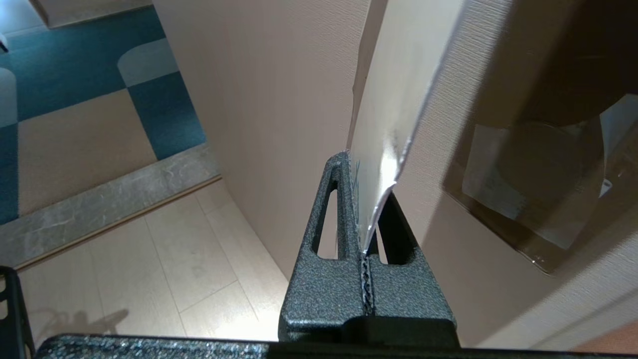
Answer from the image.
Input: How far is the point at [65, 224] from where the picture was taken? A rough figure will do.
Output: 1.2 meters
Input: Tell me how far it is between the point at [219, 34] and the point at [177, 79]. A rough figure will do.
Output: 1.5 meters
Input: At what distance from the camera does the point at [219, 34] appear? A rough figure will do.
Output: 0.5 meters
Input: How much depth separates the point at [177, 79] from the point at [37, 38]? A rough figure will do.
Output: 0.4 meters
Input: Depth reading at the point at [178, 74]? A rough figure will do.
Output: 1.8 meters
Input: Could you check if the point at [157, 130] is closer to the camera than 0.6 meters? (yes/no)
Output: No
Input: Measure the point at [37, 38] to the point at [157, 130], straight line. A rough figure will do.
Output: 1.5 meters
